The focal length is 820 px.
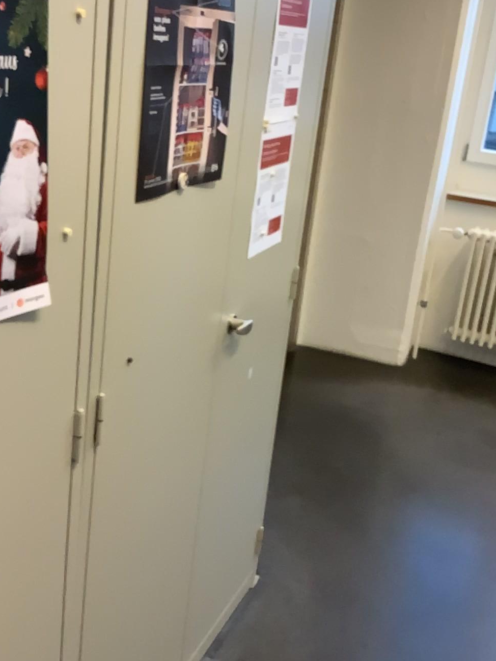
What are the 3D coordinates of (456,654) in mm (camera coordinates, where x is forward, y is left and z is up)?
(2318, -572, -886)

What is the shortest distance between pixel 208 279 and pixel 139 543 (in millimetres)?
539

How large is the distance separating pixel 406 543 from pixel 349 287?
172 centimetres

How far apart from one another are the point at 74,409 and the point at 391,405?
2734mm

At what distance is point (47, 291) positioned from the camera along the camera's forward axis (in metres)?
1.10

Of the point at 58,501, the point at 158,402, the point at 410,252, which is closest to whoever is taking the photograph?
the point at 58,501

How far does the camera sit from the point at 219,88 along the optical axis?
1.48 metres

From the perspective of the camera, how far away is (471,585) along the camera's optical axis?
261 cm

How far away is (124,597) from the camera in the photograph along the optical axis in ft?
5.38

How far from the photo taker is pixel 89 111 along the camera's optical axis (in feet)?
3.61

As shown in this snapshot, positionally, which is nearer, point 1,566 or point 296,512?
point 1,566

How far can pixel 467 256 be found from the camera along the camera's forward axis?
4212mm

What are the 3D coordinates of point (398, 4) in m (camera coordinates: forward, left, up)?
(3.74, -0.70, 1.52)

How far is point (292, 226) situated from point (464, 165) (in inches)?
99.6

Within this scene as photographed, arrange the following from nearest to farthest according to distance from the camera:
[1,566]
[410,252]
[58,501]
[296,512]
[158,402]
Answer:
[1,566], [58,501], [158,402], [296,512], [410,252]

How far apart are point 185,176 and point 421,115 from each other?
269 centimetres

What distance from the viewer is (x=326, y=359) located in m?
4.26

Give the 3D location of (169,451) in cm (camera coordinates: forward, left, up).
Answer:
(169, 16, -25)

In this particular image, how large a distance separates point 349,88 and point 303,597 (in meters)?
2.42

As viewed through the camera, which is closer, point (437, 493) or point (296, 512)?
point (296, 512)

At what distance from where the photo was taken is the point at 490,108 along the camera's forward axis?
4.25 meters

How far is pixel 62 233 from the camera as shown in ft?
3.64

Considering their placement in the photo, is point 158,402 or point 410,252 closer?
point 158,402
